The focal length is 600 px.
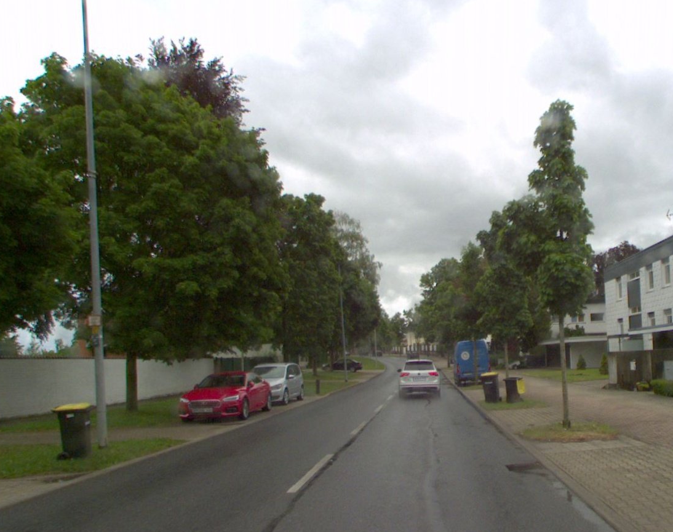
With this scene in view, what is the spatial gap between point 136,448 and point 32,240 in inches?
164

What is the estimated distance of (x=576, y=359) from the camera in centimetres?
4736

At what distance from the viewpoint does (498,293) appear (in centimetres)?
1988

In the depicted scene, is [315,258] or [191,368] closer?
[191,368]

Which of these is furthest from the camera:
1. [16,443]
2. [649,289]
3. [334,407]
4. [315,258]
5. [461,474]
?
[315,258]

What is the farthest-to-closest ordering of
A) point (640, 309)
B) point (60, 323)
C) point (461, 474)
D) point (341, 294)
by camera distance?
point (341, 294)
point (640, 309)
point (60, 323)
point (461, 474)

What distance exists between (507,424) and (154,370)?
22.3 metres

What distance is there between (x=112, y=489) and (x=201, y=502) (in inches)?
72.7

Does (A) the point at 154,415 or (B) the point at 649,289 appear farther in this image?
(B) the point at 649,289

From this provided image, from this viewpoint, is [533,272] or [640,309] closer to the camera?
[533,272]

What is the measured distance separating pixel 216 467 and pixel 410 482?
3.37 m

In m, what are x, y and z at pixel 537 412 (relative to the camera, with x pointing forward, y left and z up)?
(15.32, -5.54, -3.91)

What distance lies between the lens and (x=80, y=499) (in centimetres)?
733

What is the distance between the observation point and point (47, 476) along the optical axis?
8.91 m

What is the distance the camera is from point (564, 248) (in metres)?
11.2

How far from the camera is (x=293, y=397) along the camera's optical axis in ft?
78.5

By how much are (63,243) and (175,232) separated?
5553 millimetres

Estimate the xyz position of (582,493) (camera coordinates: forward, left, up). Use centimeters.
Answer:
(599, -271, -245)

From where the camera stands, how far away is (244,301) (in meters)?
19.0

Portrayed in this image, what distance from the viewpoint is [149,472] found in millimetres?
9181

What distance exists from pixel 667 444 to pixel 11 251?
39.5ft

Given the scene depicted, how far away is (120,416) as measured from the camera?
61.1 feet

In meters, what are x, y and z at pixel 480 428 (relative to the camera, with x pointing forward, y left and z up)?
(12.96, -3.33, -3.65)
